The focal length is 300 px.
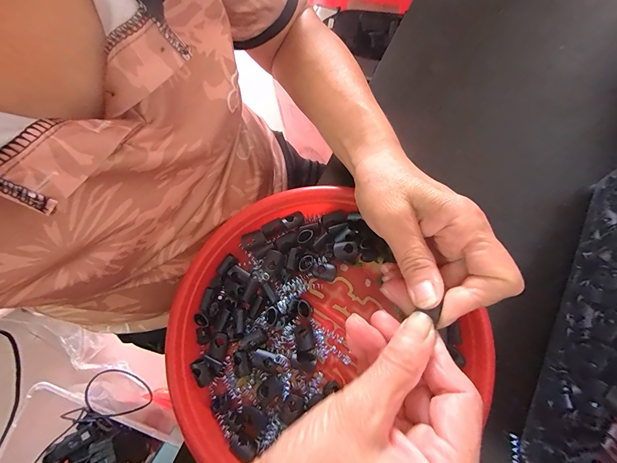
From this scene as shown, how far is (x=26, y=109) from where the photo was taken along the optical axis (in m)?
0.156

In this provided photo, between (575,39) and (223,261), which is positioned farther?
(575,39)

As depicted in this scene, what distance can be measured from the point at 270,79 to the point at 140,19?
584 millimetres

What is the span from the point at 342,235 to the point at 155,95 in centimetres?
17.1

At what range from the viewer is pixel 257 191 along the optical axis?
1.048 feet

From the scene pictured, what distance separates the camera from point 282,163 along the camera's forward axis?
15.77 inches

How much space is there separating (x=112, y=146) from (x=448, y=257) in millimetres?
204

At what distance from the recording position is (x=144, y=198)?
0.751 ft

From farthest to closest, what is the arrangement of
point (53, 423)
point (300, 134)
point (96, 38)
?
point (300, 134) > point (53, 423) > point (96, 38)

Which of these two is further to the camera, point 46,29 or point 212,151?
point 212,151

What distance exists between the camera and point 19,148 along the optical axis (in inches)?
5.62

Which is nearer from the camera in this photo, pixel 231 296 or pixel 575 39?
pixel 231 296

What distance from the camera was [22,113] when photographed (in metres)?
0.155

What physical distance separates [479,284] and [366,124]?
0.137m

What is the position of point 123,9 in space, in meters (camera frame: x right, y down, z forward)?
(-0.100, -0.120, 0.164)

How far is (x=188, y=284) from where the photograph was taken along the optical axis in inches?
10.11

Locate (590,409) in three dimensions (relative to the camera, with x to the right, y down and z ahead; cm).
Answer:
(16.5, 10.4, 17.7)

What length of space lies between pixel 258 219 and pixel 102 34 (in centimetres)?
15.7

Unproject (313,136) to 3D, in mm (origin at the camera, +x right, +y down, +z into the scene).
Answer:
(15, -253, 809)

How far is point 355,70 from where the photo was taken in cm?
27.8

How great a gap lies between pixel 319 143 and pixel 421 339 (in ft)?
2.360

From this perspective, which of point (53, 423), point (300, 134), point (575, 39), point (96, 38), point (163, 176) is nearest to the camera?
point (96, 38)

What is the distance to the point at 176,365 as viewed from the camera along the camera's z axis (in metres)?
0.232
